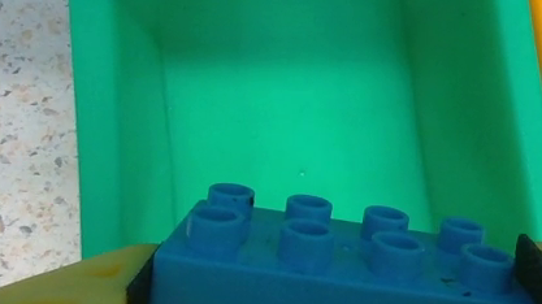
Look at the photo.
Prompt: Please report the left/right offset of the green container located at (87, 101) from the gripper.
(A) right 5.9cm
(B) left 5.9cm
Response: (B)

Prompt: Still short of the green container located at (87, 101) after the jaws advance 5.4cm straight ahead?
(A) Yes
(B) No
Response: (B)

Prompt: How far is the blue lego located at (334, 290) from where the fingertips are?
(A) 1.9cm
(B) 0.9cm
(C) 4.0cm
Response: (A)

